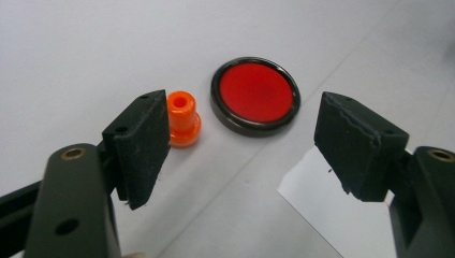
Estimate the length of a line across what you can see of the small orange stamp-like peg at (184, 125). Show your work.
True span ≈ 3.7 cm
Edges: (182, 90), (186, 147)
Span in pixels = √((186 - 182)² + (147 - 90)²) = 57 px
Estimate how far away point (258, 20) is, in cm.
23.5
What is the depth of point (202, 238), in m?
0.13
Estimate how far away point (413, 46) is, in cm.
25.2
